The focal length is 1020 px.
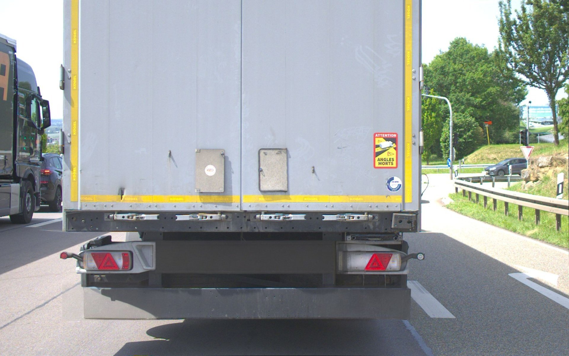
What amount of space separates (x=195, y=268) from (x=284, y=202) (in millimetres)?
859

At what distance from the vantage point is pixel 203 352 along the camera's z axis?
798 cm

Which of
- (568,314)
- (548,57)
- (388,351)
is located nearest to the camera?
(388,351)

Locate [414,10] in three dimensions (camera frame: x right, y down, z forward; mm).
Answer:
(913, -1126, 7048)

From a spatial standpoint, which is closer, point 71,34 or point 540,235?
point 71,34

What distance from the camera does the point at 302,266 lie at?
24.0ft

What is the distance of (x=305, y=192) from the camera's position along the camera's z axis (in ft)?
23.9

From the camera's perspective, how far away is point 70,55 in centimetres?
708

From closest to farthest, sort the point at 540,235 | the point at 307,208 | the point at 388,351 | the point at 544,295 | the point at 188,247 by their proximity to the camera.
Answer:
the point at 307,208
the point at 388,351
the point at 188,247
the point at 544,295
the point at 540,235

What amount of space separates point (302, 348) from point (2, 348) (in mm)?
2414

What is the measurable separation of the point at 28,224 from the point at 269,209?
16.7 metres

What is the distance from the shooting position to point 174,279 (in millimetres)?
8116

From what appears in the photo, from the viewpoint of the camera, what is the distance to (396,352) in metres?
7.65

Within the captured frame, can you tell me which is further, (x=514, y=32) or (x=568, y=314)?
(x=514, y=32)

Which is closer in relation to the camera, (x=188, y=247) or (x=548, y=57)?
(x=188, y=247)

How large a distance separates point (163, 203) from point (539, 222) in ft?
62.7

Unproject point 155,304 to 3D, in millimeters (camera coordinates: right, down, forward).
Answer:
(-907, 919, 7223)

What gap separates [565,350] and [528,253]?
897cm

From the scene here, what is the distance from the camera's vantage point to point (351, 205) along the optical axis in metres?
7.08

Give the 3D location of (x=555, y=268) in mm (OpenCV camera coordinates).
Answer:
(3962, 1363, 14736)

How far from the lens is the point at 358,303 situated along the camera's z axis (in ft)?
23.7

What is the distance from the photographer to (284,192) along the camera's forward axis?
24.0 feet

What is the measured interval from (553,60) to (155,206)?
98.3ft
